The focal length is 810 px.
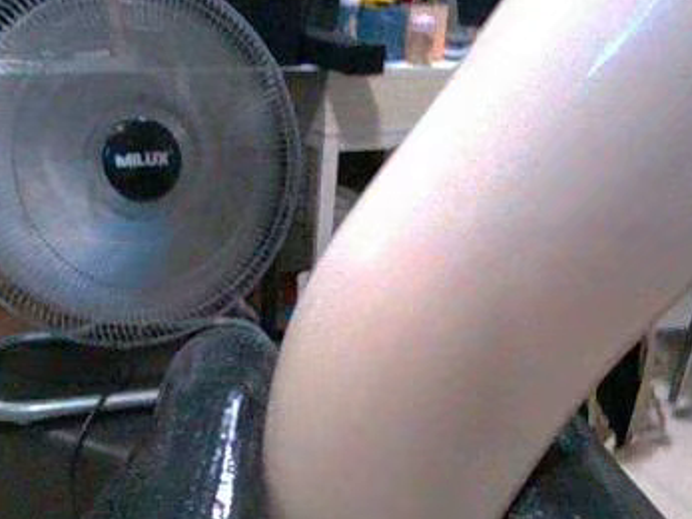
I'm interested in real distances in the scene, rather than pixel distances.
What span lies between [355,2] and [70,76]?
21.20 inches

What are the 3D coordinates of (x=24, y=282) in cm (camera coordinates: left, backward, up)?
(34.4, -84.0, -2.4)

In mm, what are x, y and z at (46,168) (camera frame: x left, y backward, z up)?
(313, -828, 95)

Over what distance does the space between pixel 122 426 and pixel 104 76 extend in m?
0.38

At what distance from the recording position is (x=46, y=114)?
2.709 ft

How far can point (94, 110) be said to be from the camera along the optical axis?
2.764 ft

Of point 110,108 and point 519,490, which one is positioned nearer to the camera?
point 519,490

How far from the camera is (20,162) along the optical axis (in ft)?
2.69

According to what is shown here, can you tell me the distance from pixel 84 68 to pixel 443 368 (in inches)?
33.74

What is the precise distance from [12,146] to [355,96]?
53.2 cm

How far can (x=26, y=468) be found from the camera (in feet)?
2.89

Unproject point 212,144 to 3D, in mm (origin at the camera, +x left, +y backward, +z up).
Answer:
(150, -898, 127)

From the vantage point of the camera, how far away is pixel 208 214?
90.9 centimetres

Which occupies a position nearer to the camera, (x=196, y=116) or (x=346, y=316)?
(x=346, y=316)

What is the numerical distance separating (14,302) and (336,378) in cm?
86.6

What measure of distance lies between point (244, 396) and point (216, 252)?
0.87 meters

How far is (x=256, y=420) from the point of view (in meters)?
0.07

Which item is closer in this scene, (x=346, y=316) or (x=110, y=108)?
(x=346, y=316)

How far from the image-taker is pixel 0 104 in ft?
2.66

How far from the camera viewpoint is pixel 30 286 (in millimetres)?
843

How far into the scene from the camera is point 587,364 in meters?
0.06
